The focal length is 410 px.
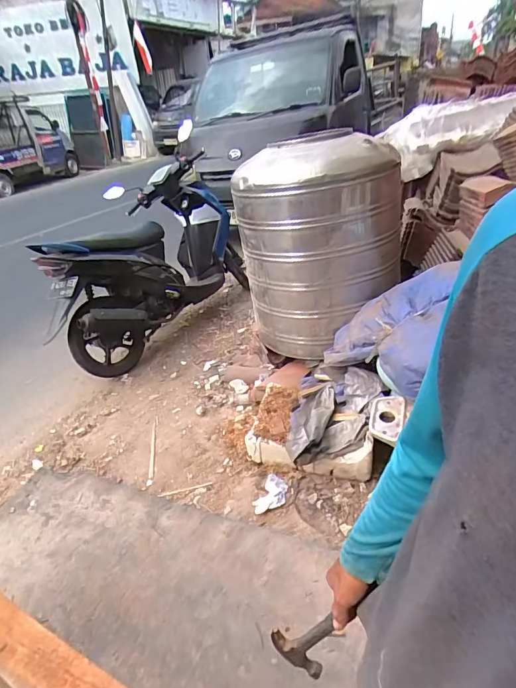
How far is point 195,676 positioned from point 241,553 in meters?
0.360

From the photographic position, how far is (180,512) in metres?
1.605

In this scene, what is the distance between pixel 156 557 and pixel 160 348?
61.19 inches

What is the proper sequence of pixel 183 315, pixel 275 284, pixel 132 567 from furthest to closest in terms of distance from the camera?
pixel 183 315 → pixel 275 284 → pixel 132 567

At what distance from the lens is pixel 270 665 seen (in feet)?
3.744

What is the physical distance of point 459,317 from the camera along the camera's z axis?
282 mm

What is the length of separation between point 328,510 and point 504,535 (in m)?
1.425

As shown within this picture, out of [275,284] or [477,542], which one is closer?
[477,542]

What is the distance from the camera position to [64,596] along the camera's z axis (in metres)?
1.358

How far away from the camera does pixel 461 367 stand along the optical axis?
0.292m

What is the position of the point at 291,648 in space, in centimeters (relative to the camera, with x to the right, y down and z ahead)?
(5.8, 52.8, 70.4)

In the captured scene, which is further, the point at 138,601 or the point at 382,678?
the point at 138,601

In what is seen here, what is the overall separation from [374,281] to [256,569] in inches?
56.13

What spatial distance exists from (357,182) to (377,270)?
0.441 metres

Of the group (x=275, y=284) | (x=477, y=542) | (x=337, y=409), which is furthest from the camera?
(x=275, y=284)

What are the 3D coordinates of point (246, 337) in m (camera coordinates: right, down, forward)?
(-0.079, -0.043, 2.756)

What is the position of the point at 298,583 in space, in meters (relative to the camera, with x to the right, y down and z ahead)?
(0.130, 0.779, 1.321)

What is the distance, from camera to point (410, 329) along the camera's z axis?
1.529 m

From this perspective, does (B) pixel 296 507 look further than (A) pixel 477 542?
Yes

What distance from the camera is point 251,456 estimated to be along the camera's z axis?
5.901 ft

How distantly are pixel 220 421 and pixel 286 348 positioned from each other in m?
0.540

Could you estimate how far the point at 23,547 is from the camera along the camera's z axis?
153.5 centimetres

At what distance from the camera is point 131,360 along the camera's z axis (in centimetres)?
262.3
